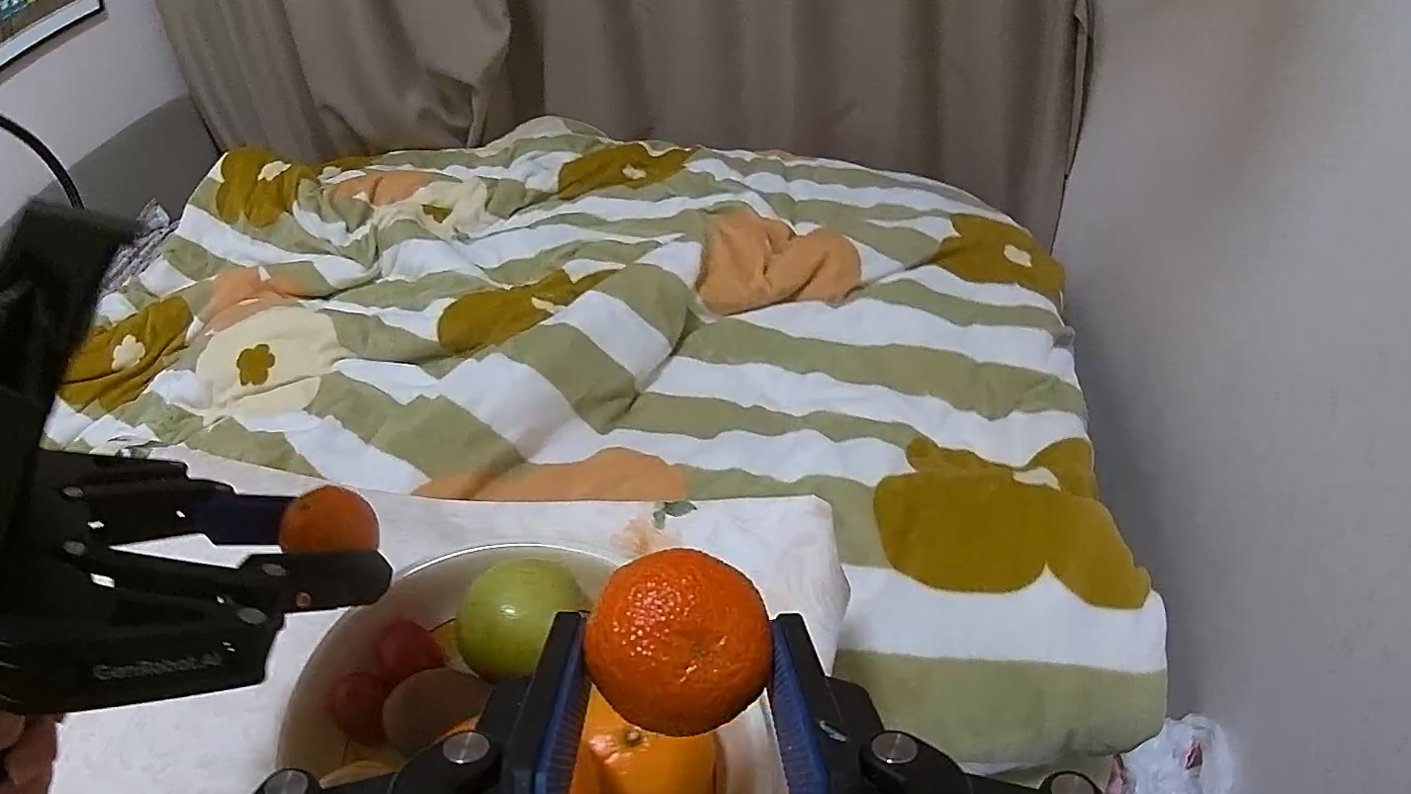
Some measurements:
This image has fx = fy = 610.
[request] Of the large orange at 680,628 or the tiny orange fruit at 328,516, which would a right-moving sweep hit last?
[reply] the large orange
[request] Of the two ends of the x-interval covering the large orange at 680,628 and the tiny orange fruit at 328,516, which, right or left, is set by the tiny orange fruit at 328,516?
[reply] left
